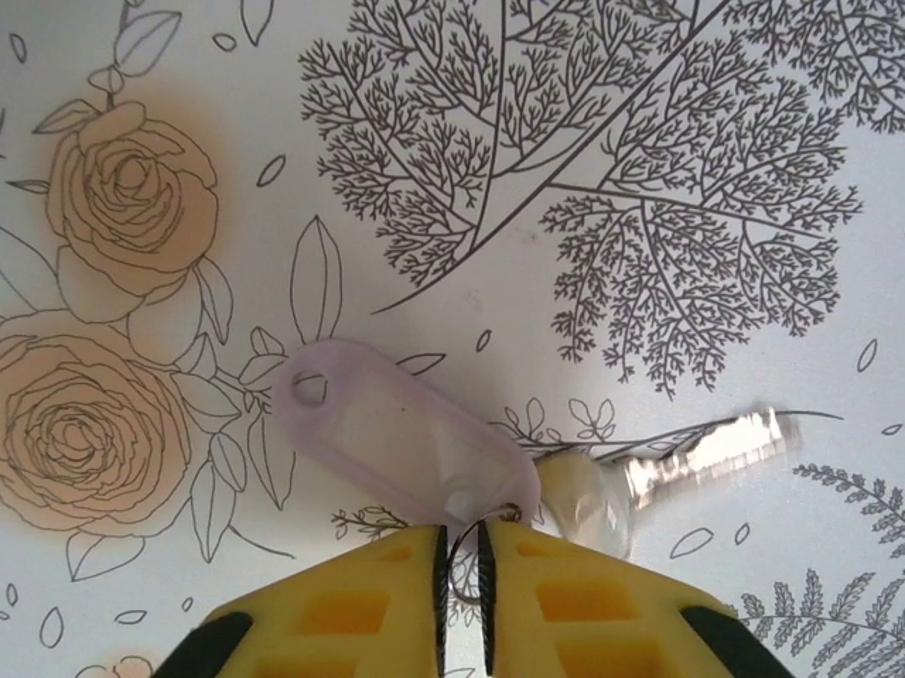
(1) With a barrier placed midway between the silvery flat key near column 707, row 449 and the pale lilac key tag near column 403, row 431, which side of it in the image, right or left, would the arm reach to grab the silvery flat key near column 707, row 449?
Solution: right
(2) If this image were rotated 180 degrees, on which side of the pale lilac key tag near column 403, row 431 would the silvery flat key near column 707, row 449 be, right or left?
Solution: left
